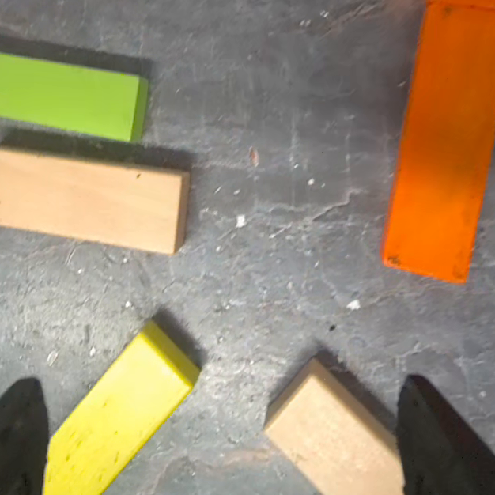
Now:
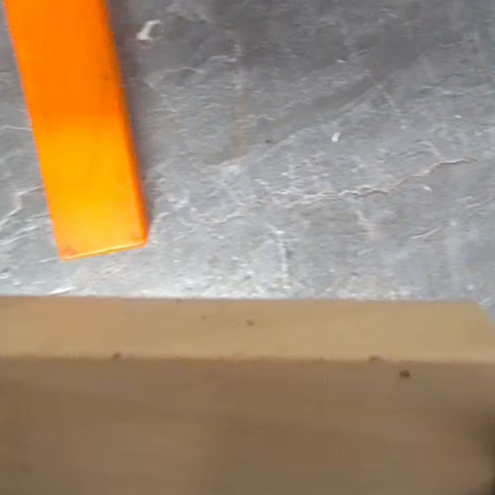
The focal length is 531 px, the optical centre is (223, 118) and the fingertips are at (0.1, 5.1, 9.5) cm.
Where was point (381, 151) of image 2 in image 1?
out of view
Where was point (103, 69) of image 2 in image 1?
[489, 120]
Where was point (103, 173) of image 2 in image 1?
[452, 208]
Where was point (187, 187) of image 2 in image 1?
out of view
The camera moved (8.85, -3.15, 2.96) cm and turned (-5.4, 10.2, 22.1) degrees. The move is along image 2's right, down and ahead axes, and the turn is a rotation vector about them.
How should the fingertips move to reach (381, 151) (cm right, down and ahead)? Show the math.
Match in image 1: out of view, so can't triangulate
Depth by eye ~ 18.9 cm
Right of the camera = (x - centre x) * depth / focal length = (381 - 223) * 18.9 / 531 = 5.6 cm
Down from the camera = (y - centre y) * depth / focal length = (151 - 118) * 18.9 / 531 = 1.2 cm
From the fingertips = (right, down, depth) - fingertips = (5.6, 1.2, 18.9) - (0.1, 5.1, 9.5) = (5.5, -3.9, 9.4) cm
Between the fingers? no
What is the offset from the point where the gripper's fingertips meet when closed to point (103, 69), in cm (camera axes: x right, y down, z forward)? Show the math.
Match in image 1: (489, 120)
Lens distortion: small
With the camera's turn undone = (489, 120) rotated by (5.4, -10.2, -22.1) degrees = (357, -5)
Parallax in x = 357 - 103 = 254 px
Pixels from centre = 357 - 223 = 134 px
Depth = (focal length * move right - pixels from centre * move ahead) / parallax = (531 * 8.85 - 134 * 2.96) / 254 = (4699.35 - 396.64) / 254 = 4302.71 / 254 = 16.9 cm
Right of the camera = (x - centre x) * depth / focal length = (103 - 223) * 16.9 / 531 = -3.8 cm
Down from the camera = (y - centre y) * depth / focal length = (69 - 118) * 16.9 / 531 = -1.6 cm
From the fingertips = (right, down, depth) - fingertips = (-3.8, -1.6, 16.9) - (0.1, 5.1, 9.5) = (-3.9, -6.7, 7.4) cm
Between the fingers? no
